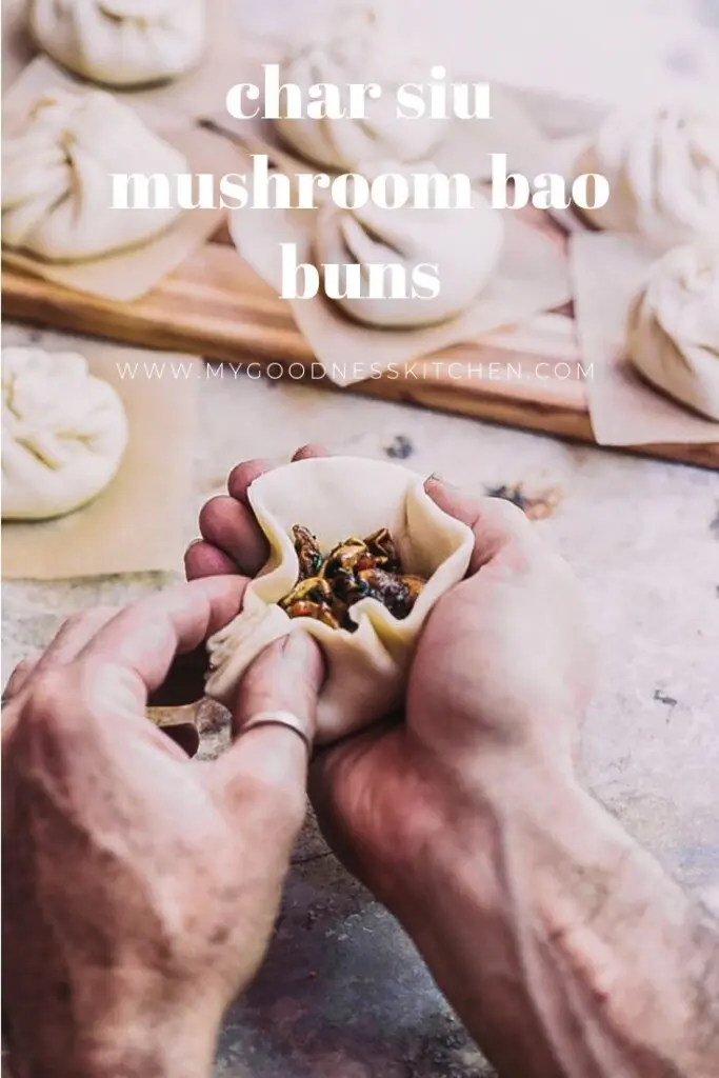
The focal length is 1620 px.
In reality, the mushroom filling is 4.0 centimetres wide.
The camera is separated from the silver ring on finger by 48.9 centimetres.
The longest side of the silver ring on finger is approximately 1.9 centimetres.
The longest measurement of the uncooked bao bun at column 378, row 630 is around 9.3 centimetres.
